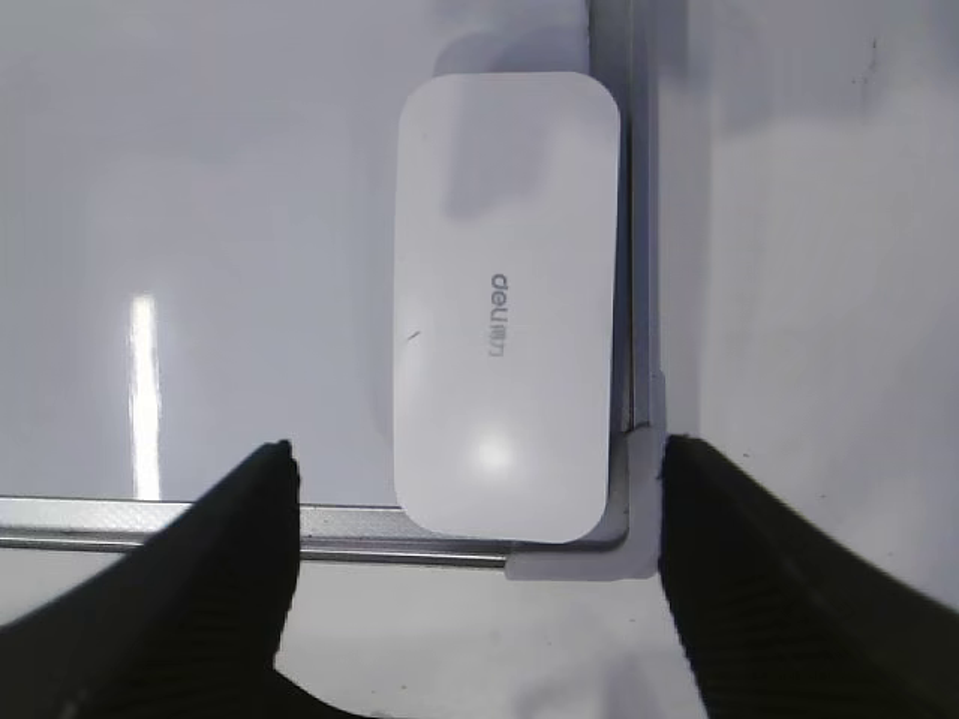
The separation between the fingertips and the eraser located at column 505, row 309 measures 3.4 inches.
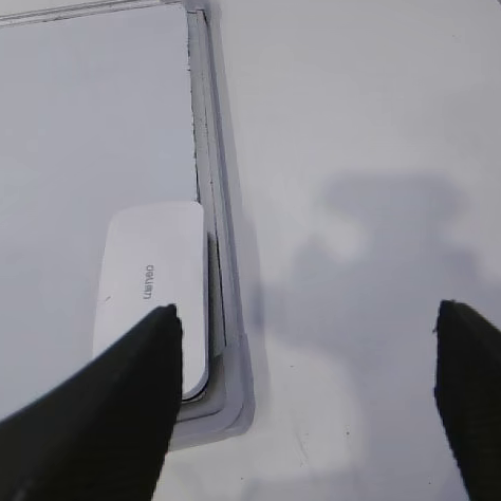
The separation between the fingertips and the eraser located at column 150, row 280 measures 8.1 inches.
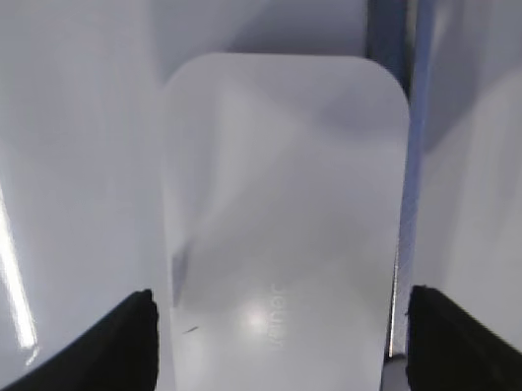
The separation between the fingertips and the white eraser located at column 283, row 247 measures 0.7 inches.
